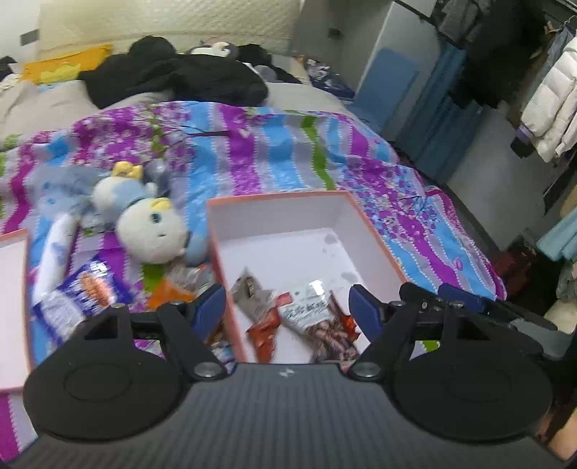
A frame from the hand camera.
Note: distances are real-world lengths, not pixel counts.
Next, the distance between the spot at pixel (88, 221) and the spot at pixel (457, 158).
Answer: Approximately 97.6 inches.
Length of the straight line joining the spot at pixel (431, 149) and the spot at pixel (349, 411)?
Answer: Roughly 98.0 inches.
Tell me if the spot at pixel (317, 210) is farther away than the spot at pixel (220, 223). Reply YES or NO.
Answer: YES
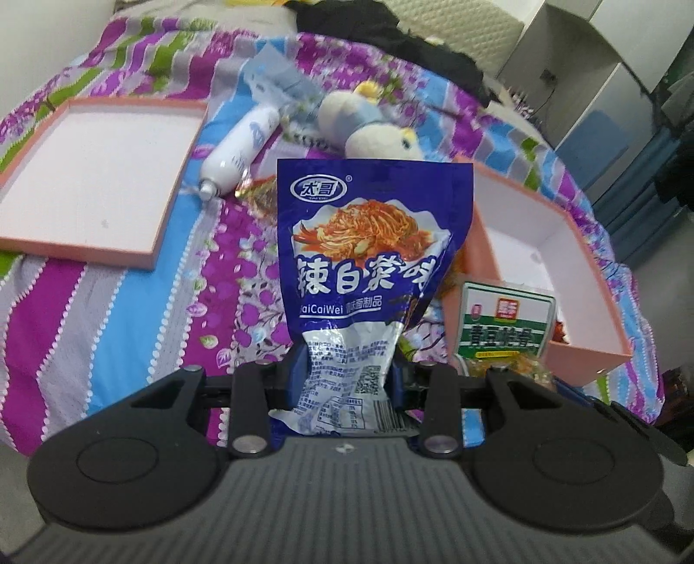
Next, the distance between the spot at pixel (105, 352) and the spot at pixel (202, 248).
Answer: Approximately 6.6 inches.
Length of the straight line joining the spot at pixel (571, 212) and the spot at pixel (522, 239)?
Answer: Roughly 13.8 inches.
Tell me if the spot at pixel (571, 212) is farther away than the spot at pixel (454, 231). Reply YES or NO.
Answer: YES
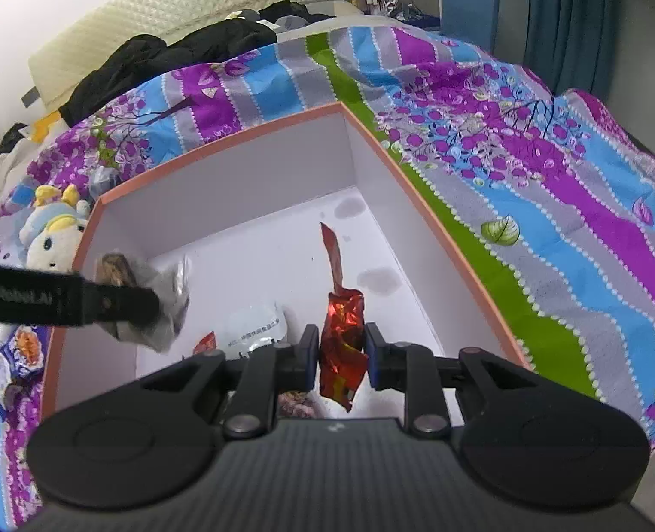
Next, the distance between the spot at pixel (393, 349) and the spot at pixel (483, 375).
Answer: Approximately 1.3 inches.
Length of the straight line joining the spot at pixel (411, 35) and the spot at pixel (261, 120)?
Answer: Roughly 14.4 inches.
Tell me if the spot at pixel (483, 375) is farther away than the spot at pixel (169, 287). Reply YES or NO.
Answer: NO
